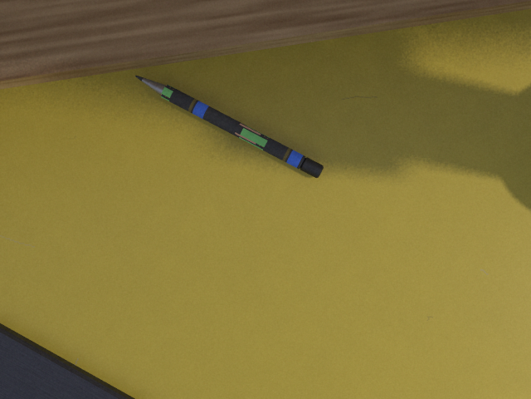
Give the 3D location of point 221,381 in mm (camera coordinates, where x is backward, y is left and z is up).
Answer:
(-425, 26, -108)

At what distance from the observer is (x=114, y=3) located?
0.423 meters

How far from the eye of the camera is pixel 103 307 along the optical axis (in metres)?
0.428

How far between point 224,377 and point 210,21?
0.212m

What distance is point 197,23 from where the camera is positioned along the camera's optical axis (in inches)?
16.64

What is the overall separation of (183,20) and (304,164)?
0.111 m

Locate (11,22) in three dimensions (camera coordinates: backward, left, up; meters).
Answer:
(-0.422, 0.151, 0.104)

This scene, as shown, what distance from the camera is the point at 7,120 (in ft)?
1.430

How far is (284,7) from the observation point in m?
0.424

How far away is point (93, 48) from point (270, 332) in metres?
0.199

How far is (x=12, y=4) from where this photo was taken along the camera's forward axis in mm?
423

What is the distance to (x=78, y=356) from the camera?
426 millimetres

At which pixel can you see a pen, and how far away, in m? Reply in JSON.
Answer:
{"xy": [235, 127], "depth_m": 0.427}

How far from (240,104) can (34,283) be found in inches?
6.47

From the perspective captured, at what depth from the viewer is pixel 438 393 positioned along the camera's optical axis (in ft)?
1.396
